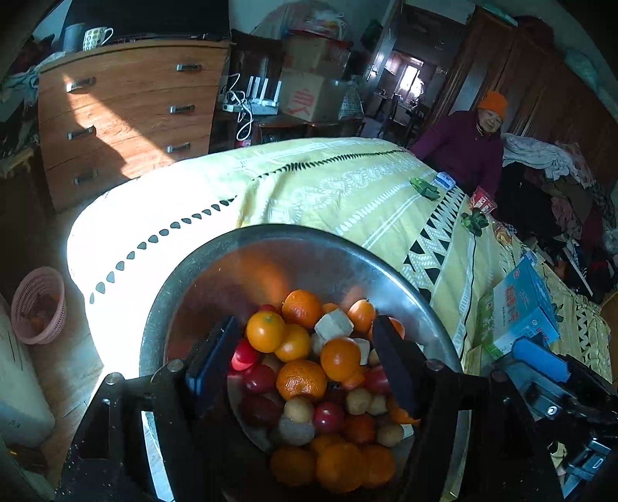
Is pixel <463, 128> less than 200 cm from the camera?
yes
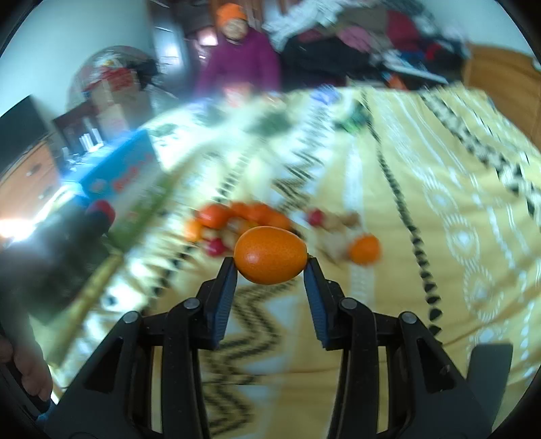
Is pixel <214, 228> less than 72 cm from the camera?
yes
